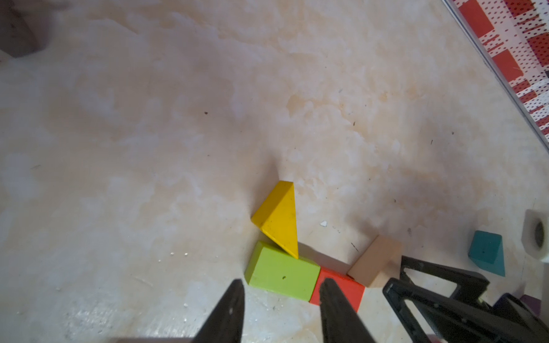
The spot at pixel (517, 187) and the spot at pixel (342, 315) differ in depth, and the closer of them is the spot at pixel (342, 315).
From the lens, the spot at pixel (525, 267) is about 14.5 inches away.
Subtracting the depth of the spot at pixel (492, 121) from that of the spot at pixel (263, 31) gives -5.5 inches.
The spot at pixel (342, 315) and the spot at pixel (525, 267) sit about 21.4 inches from each other.
